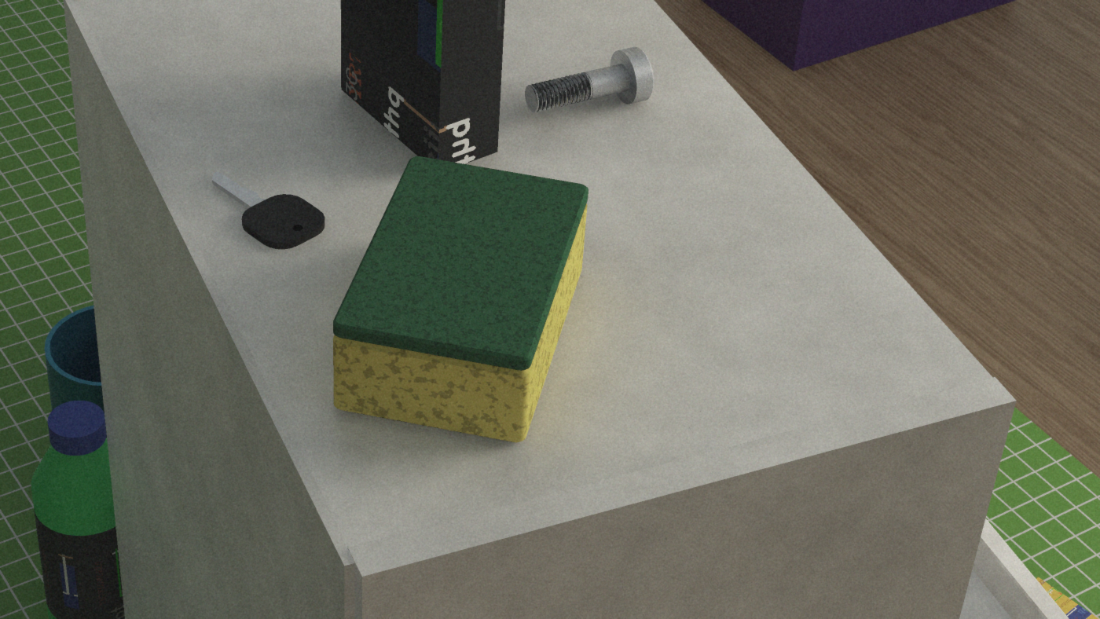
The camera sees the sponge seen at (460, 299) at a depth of 27.7 in.
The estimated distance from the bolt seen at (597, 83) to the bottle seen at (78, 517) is 17.1 in.
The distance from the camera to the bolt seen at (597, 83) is 33.8 in.
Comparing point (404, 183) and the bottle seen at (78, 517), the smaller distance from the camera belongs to point (404, 183).
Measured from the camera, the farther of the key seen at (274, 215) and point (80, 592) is point (80, 592).
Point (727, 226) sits 32.0 in from the camera.
